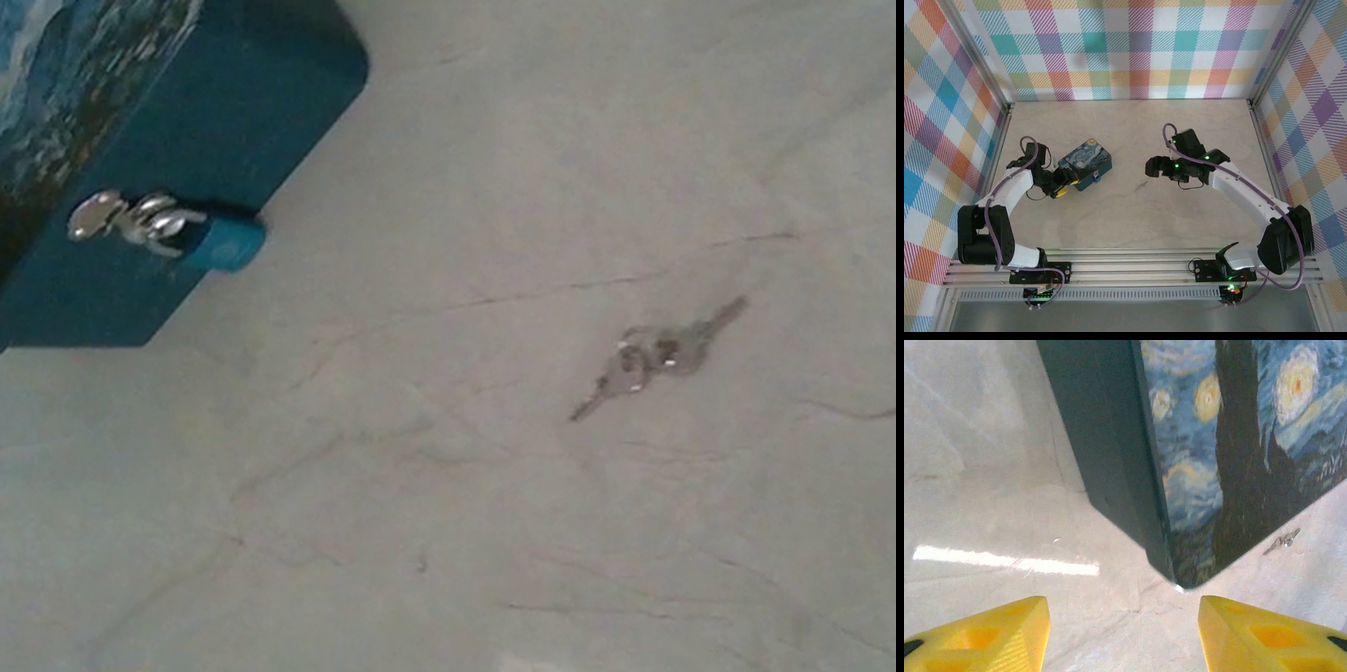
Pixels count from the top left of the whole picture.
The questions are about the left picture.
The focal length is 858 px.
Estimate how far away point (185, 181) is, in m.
0.284
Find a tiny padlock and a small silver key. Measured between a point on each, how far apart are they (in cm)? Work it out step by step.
Tiny padlock: at (177, 228), depth: about 29.6 cm
Small silver key: at (659, 355), depth: about 24.9 cm
Offset in the image plane: about 16.7 cm
Depth offset = 29.6 - 24.9 = 4.7 cm
Straight-line distance = sqrt(offset in the image plane^2 + depth offset^2) = sqrt(16.7^2 + 4.7^2) = 17.3 cm
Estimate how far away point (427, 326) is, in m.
0.288
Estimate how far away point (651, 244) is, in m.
0.248
